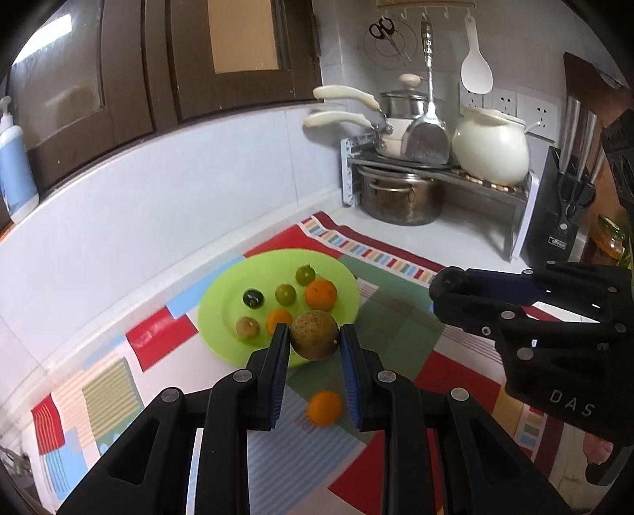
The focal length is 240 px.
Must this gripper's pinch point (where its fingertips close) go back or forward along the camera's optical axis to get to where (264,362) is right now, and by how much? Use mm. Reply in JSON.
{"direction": "back", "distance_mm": 36}

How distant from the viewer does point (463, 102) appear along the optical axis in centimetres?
39.1

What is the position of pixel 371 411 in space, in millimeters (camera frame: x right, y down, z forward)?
(18, 46, 68)

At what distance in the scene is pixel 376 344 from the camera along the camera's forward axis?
0.264 metres

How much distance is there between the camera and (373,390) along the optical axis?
0.250 ft

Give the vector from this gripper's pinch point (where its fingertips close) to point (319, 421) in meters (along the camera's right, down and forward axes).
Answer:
(0.005, 0.099, 0.053)

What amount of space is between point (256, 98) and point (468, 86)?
16.43 inches

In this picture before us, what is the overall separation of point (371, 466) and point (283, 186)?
44.5 centimetres

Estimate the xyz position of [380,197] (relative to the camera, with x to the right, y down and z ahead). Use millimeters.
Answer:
(130, -142, 456)

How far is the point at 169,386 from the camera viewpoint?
0.231m

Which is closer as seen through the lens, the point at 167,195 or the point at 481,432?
the point at 481,432

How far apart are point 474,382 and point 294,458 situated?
20.0 centimetres

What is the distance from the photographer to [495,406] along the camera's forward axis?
172 millimetres

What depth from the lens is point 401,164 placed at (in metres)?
0.399

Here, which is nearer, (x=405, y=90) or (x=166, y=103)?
(x=166, y=103)

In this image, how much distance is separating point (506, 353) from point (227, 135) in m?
0.400

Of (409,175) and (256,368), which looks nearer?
(256,368)

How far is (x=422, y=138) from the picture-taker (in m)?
0.363

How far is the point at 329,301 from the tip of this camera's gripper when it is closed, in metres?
0.161

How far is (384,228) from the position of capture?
0.473m

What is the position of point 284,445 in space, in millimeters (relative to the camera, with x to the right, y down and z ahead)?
(-28, 163, 180)

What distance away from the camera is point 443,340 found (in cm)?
25.3

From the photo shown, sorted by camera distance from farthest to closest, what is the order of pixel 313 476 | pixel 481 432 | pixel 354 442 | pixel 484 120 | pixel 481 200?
pixel 481 200
pixel 484 120
pixel 354 442
pixel 313 476
pixel 481 432

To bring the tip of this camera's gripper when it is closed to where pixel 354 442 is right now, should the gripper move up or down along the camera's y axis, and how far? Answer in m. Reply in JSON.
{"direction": "down", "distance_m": 0.122}

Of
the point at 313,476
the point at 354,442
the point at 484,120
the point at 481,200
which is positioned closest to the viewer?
the point at 313,476

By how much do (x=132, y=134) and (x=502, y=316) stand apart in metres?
0.458

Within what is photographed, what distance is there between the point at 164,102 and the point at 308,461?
501 millimetres
